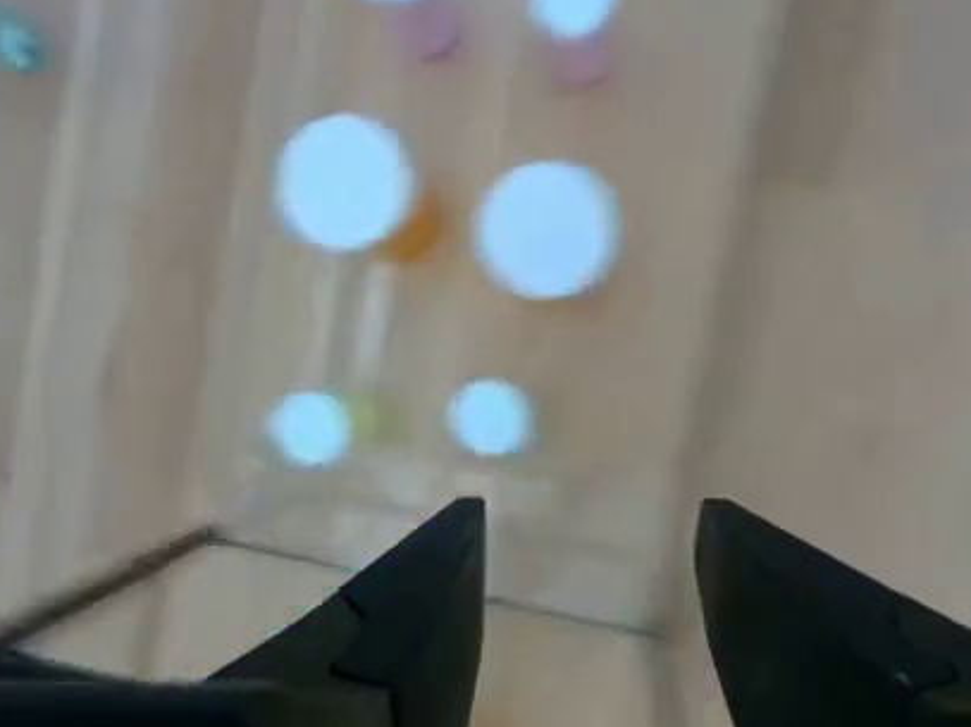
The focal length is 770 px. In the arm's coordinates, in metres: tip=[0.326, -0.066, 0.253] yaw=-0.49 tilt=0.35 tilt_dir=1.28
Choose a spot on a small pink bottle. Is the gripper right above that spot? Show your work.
Small pink bottle: pixel (421, 13)
Going straight down, the gripper lands at: (582, 454)
Gap right in the picture ≈ -0.063 m
Gap up in the picture ≈ 0.176 m
Picture right, in the arm's axes = (cos(yaw), sin(yaw)) = (cos(-0.49), sin(-0.49)) = (0.882, -0.471)
Picture up, in the arm's axes = (-sin(yaw), cos(yaw)) = (0.471, 0.882)
Move = gap right × picture right + gap up × picture up = -0.063 × (0.882, -0.471) + 0.176 × (0.471, 0.882) = (0.027, 0.185) m
New position = tip + move = (0.326, -0.066) + (0.027, 0.185) = (0.353, 0.119) m
Distance to move = √(0.027² + 0.185²) = 0.187 m
Lined up (within 0.02 m)? 0.187 ≥ 0.02, so no
